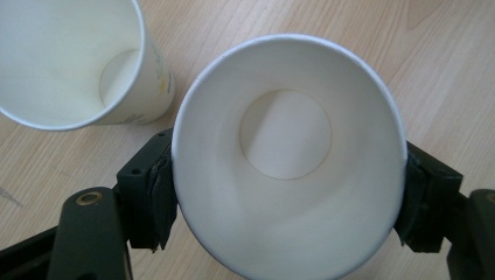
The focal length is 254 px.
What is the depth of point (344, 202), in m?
0.09
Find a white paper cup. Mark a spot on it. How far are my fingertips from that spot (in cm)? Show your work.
Where the fingertips would meet: pixel (270, 154), depth ~ 11.2 cm
White paper cup: pixel (289, 158), depth ~ 13.1 cm
Ahead = object depth - fingertip depth = 13.1 - 11.2 = 1.9 cm
Right of the fingertips ~ 1.1 cm
Down from the fingertips ~ 0.3 cm
Distance = sqrt(ahead**2 + right**2 + down**2) = sqrt(1.9**2 + 1.1**2 + 0.3**2) = 2.2 cm
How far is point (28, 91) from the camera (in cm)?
11.8
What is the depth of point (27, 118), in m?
0.10
